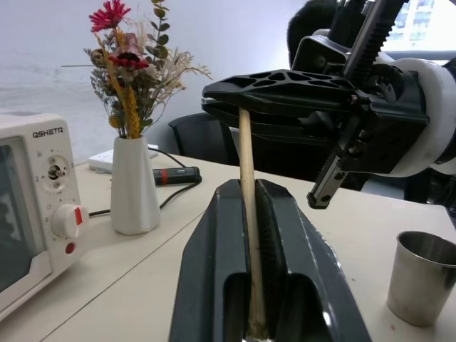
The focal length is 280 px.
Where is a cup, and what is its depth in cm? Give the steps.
Position in the image: (420, 275)
Edges: (415, 325), (430, 234)
Apparent size = √((430 - 415)² + (325 - 234)²) = 92 px
Actual size ≈ 9.5 cm
Depth = focal length · actual size / apparent size = 280 · 9.5 / 92 = 28.9 cm
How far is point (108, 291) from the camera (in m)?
0.320
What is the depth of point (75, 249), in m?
0.327
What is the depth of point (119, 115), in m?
0.398
